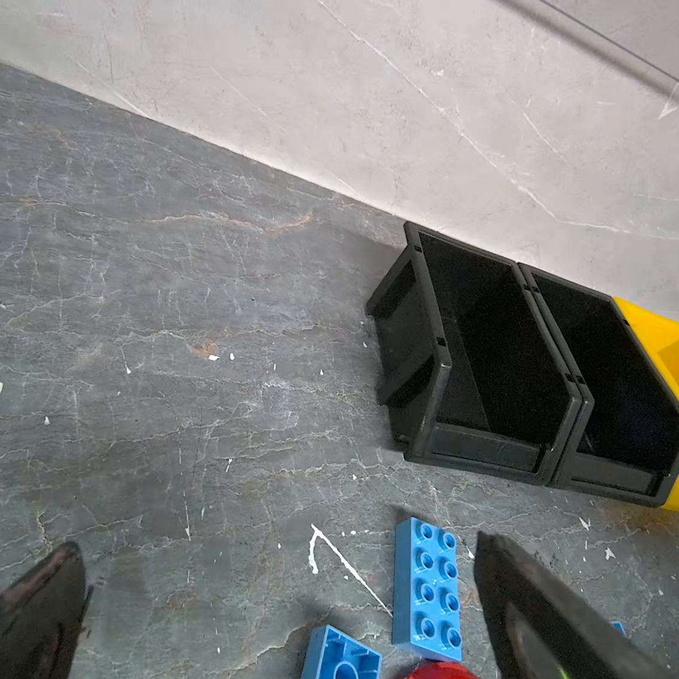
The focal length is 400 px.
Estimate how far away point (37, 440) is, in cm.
22.4
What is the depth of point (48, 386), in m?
0.242
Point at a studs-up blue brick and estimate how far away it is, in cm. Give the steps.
Pixel: (426, 588)
Opposite edges: (394, 590), (458, 590)
Span in the image = 458 − 394 = 64 px
True span ≈ 3.8 cm
Depth = focal length × true span ÷ span in the image = 400 × 3.8 ÷ 64 = 23.8 cm
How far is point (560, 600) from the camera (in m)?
0.072
